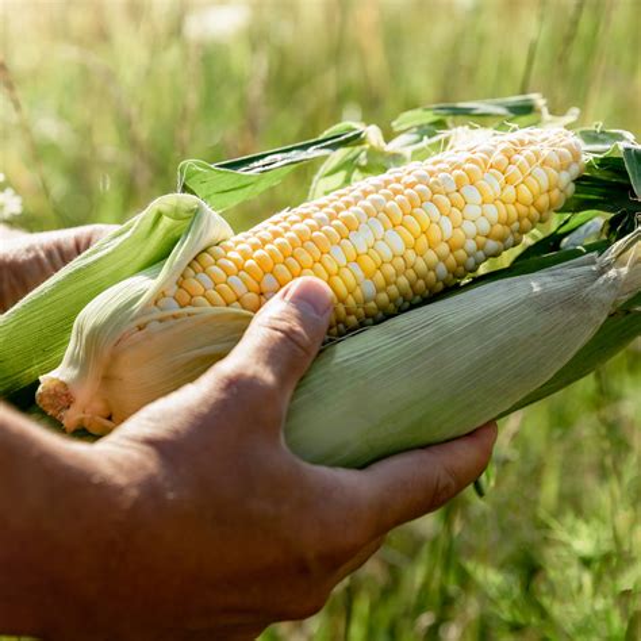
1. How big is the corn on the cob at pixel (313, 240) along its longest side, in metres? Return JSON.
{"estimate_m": 0.207}
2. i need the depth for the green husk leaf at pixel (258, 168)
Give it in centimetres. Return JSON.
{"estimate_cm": 62.2}
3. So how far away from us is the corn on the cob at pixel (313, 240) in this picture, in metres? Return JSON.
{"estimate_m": 0.574}
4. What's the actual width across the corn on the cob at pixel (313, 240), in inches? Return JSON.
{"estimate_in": 1.8}
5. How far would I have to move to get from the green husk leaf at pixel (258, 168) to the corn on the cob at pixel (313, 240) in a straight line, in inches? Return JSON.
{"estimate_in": 2.4}
